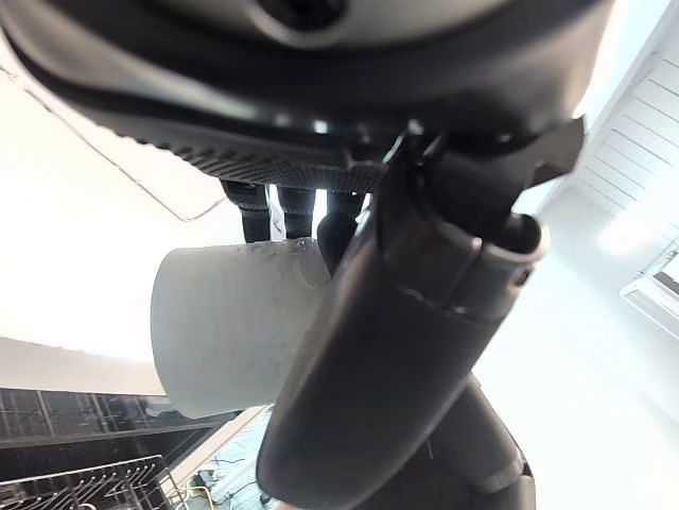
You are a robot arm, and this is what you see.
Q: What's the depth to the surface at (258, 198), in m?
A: 0.127m
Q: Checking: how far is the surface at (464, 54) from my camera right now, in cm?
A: 4.3cm
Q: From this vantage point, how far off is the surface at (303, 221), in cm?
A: 14.1cm
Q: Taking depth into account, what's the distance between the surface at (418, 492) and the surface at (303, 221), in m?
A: 0.112m
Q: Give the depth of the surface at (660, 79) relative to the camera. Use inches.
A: 61.4in
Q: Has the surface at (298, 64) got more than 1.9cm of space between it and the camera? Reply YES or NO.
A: YES
